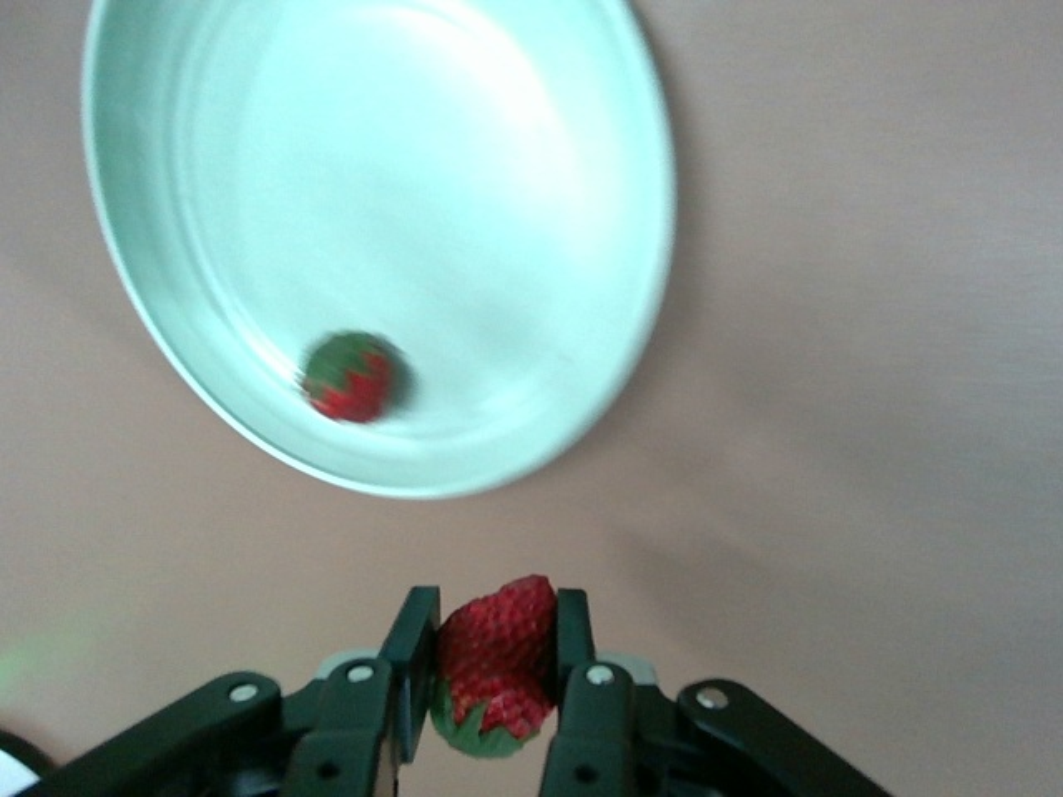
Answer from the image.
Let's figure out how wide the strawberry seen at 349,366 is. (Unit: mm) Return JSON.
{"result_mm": 30}

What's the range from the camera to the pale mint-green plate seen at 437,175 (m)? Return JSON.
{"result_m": 0.205}

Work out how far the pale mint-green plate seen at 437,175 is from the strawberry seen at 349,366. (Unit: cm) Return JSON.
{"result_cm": 7.1}

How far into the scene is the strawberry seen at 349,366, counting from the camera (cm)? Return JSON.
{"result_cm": 22.4}

